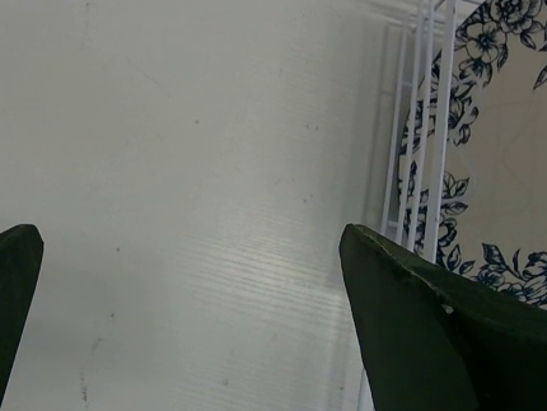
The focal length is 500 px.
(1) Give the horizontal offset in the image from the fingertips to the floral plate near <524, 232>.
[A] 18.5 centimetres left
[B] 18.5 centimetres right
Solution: [B] 18.5 centimetres right
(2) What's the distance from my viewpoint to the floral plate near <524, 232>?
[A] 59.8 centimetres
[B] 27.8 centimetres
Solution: [B] 27.8 centimetres
